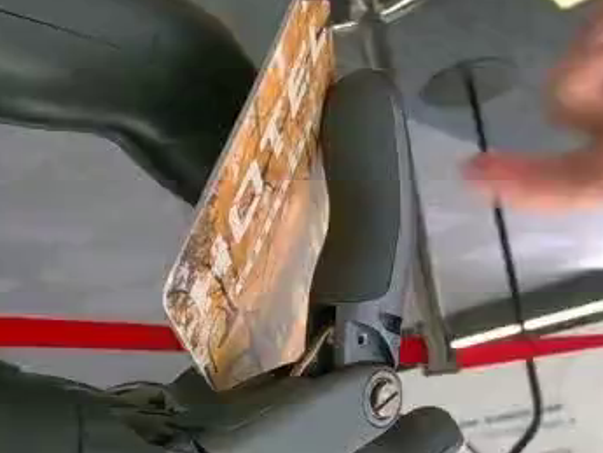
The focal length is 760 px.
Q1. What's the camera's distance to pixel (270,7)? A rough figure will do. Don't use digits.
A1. four feet

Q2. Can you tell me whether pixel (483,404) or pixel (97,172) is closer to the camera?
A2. pixel (97,172)

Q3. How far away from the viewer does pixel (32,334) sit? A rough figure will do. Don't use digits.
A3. three feet

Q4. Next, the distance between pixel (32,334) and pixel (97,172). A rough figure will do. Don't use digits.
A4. five feet

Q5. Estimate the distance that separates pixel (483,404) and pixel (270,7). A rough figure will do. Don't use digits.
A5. sixteen feet

